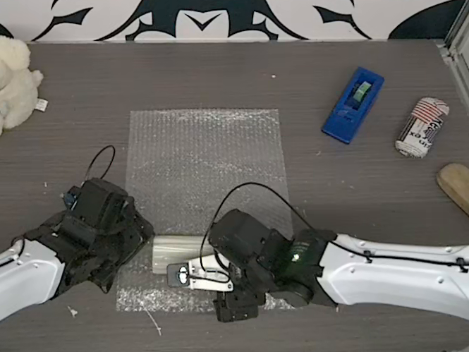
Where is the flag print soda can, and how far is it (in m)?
(417, 135), 1.029 m
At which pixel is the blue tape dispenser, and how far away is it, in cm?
(353, 106), 105.5 cm
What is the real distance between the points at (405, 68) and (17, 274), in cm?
98.7
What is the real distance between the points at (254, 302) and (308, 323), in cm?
15.1
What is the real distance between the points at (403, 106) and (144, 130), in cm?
53.7
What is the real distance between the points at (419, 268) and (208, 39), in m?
0.816
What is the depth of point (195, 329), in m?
0.840
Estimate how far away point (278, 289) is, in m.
0.632
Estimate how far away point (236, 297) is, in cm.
76.1
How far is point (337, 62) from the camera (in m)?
1.219
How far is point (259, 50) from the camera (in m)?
1.262
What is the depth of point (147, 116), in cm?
109.2
